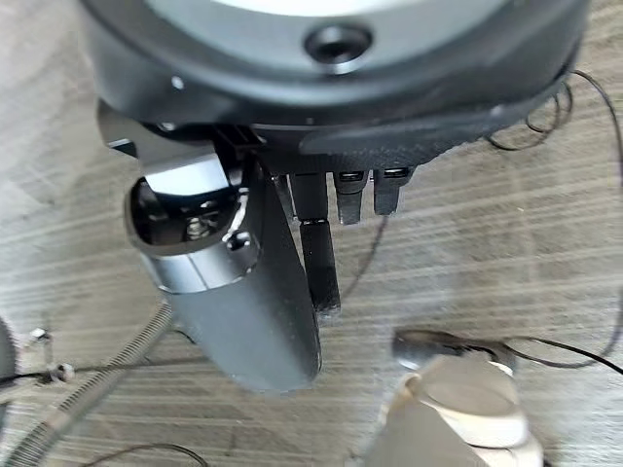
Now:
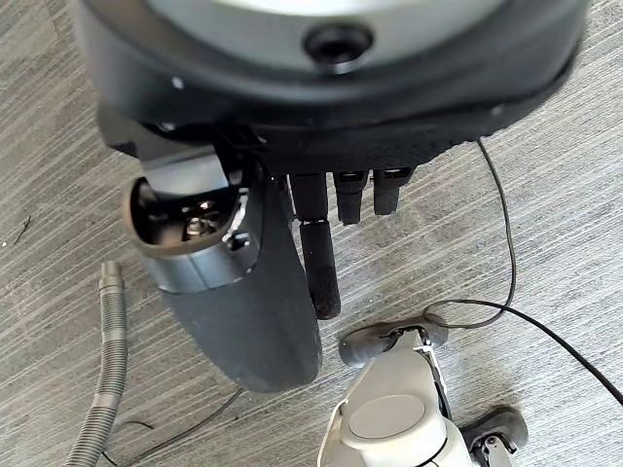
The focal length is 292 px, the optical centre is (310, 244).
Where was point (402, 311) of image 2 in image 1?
[472, 330]
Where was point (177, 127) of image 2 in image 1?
on the gripper
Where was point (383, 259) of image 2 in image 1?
[471, 273]
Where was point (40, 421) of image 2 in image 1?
[98, 302]
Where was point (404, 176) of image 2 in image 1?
on the gripper
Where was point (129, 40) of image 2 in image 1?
on the gripper
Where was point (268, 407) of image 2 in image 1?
hidden
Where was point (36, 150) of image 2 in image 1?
hidden
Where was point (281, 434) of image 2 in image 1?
[308, 396]
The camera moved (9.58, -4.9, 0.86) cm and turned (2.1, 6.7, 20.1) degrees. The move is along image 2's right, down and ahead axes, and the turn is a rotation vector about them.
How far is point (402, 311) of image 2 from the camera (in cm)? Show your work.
In image 1: (472, 330)
Lens distortion: small
Without the rotation = (472, 330) rotated by (-2.1, -6.7, -20.1) degrees = (451, 284)
Parallax in x = 451 - 402 = 49 px
Pixels from centre = 451 - 310 = 141 px
Depth = (focal length · move right - pixels from centre · move ahead) / parallax = (292 · 9.58 - 141 · 0.86) / 49 = (2797.36 - 121.26) / 49 = 2676.1 / 49 = 54.6 cm
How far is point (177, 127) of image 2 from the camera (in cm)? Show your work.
In image 1: it moves with the camera, so can't triangulate
Depth ≈ 5.5 cm
